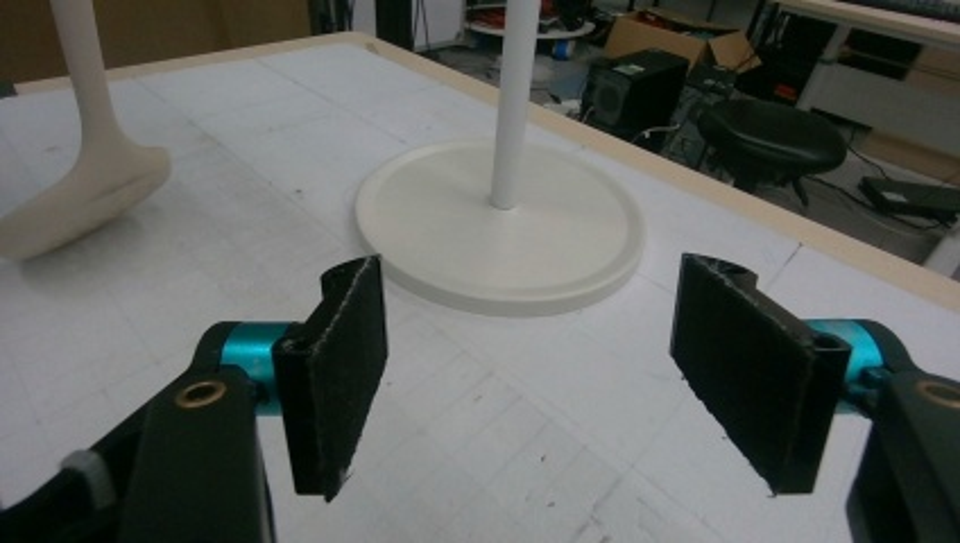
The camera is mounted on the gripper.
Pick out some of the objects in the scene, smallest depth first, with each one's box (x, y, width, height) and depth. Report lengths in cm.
1. beige plastic stand: [0, 0, 170, 260]; 28.7 cm
2. white round base stand: [355, 140, 288, 177]; 32.7 cm
3. black stool: [697, 100, 150, 106]; 101.1 cm
4. black computer tower: [582, 50, 106, 102]; 152.0 cm
5. black computer tower: [659, 63, 79, 107]; 164.9 cm
6. cardboard box: [605, 9, 156, 63]; 202.8 cm

